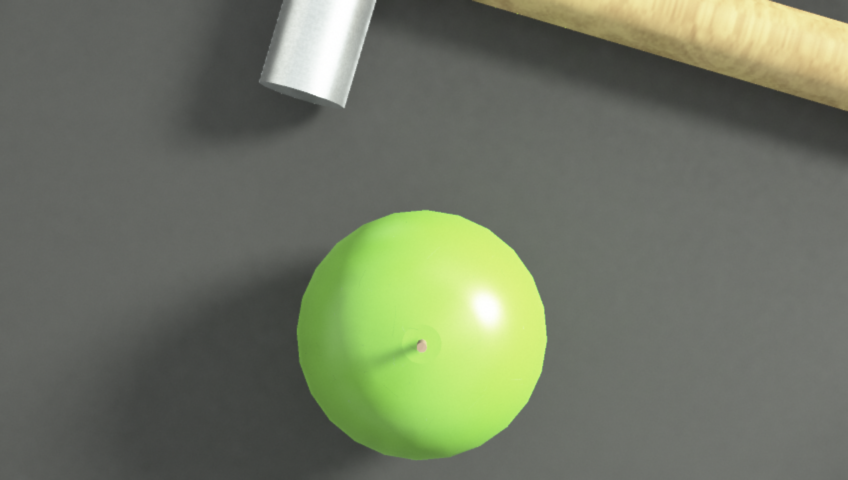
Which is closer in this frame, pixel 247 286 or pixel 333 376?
pixel 333 376

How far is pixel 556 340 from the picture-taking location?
1.129ft

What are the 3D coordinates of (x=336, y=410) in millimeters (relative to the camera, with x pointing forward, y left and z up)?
(293, 24, -46)

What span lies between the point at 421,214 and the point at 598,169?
0.071 metres

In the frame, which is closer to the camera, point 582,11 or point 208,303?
point 582,11

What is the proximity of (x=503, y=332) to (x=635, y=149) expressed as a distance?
0.092m

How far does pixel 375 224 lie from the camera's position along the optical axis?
302mm

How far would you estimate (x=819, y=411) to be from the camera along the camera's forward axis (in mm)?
344

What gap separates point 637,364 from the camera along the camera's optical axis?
0.344 metres

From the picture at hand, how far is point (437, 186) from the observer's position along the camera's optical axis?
1.130 feet

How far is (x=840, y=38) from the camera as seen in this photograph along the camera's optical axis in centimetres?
32.1

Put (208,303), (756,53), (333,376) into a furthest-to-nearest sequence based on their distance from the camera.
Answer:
(208,303) → (756,53) → (333,376)

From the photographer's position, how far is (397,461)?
0.344 m

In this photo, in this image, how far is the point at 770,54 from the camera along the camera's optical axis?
12.63 inches

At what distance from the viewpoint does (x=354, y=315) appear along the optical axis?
0.929ft

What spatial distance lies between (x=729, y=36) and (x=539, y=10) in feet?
0.184

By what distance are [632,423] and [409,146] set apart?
11.2 centimetres

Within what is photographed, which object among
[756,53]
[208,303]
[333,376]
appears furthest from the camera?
[208,303]

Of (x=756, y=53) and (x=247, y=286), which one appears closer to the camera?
(x=756, y=53)

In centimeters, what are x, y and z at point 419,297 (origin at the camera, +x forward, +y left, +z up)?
(28.1, 0.1, -1.5)

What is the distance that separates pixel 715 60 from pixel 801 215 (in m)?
0.059

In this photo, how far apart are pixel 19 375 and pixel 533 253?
16.7 centimetres

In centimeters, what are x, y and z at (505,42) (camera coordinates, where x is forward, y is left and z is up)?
(34.5, -2.6, 6.2)
